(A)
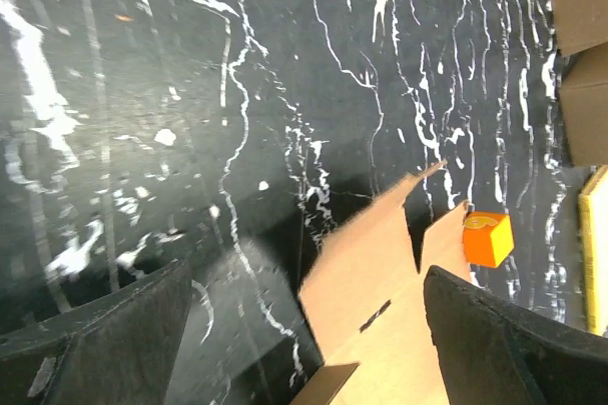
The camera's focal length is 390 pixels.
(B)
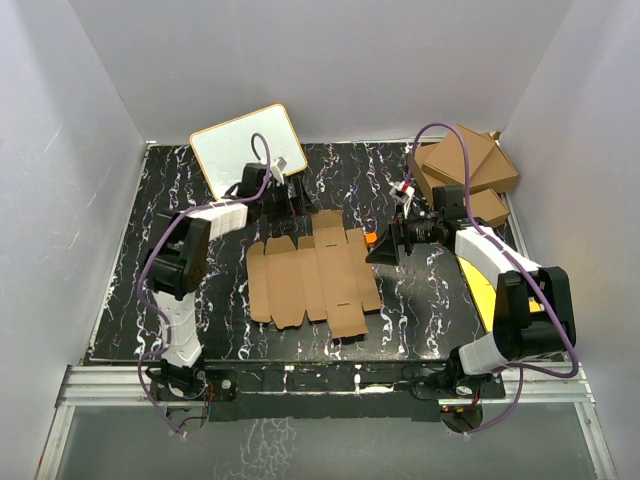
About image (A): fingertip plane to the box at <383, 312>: 3.6 cm
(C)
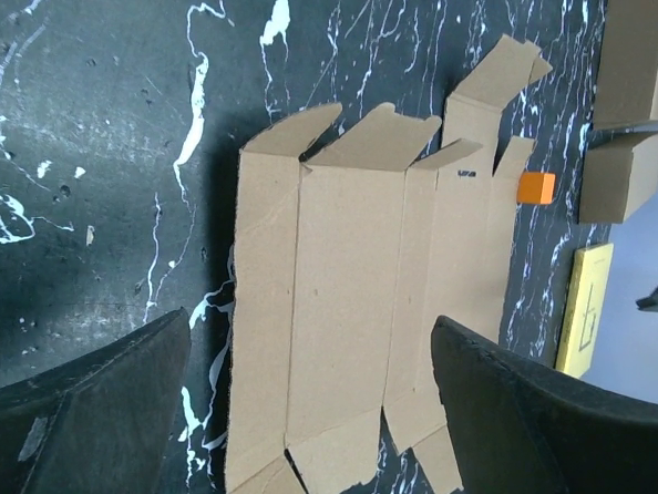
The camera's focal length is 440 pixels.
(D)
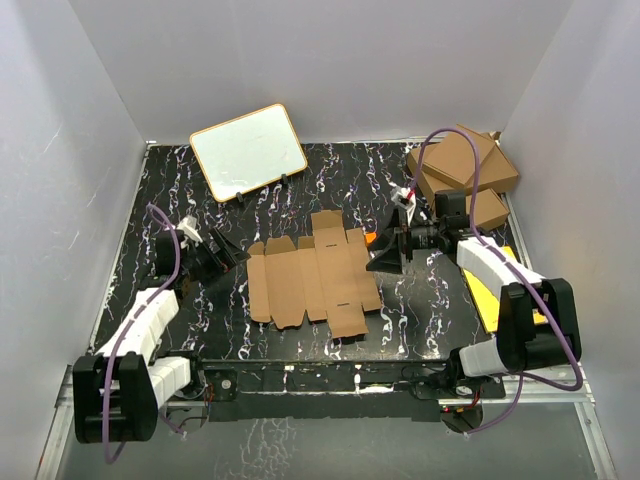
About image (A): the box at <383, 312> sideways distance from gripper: Right 4.7 cm
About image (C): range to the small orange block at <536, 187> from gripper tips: 34.6 cm
